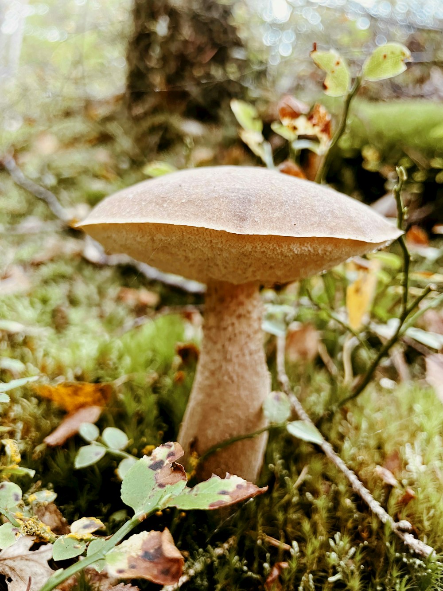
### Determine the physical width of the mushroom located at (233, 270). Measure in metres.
0.089 metres

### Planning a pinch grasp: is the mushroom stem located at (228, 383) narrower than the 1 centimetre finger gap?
nope

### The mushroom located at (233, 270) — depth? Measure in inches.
5.9 inches

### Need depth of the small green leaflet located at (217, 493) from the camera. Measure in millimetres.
107 millimetres

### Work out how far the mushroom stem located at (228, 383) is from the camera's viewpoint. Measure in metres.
0.167 metres

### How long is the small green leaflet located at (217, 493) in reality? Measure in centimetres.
2.2 centimetres

